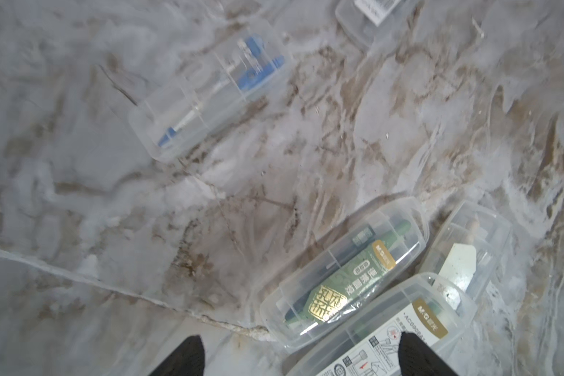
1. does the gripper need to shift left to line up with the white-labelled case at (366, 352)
no
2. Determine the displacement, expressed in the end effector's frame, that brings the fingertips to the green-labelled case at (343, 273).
right by 3 centimeters, down by 3 centimeters, forward by 7 centimeters
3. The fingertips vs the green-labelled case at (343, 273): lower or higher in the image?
lower
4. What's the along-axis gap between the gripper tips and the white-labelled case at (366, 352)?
4 centimeters
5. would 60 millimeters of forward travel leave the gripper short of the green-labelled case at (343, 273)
yes
